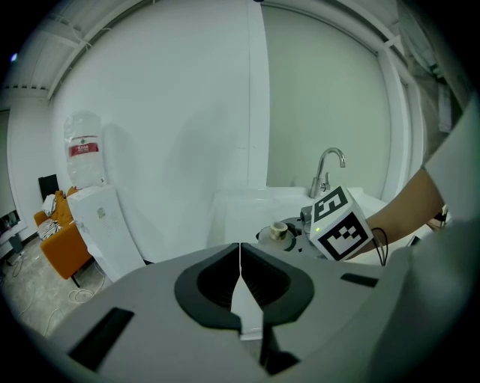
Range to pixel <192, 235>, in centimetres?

69.9 cm

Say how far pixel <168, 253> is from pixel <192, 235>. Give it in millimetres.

347 mm

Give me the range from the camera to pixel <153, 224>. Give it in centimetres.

68.5 cm

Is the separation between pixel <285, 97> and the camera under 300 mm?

no

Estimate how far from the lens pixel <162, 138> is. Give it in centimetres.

51.4 cm

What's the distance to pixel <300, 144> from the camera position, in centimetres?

66.5 cm

